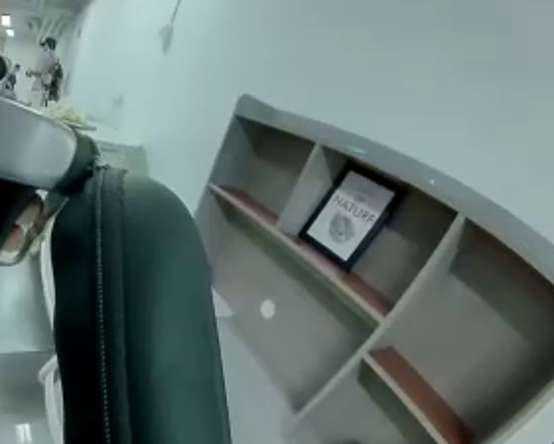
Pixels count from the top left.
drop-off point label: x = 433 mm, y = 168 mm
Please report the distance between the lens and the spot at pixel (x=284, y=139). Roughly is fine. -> 89 centimeters
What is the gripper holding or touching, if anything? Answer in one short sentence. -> The gripper doesn't appear to be holding anything that can be seen.
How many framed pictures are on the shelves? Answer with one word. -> One
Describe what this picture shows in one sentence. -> A tilted view of a pale room shows a shelving unit with reddish-brown shelf surfaces and a framed print against a light wall, with a dark padded object with a zipper-like seam close to the camera on the left.
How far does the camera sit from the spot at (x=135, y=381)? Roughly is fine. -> 7 centimeters
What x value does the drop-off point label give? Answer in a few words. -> 433 mm
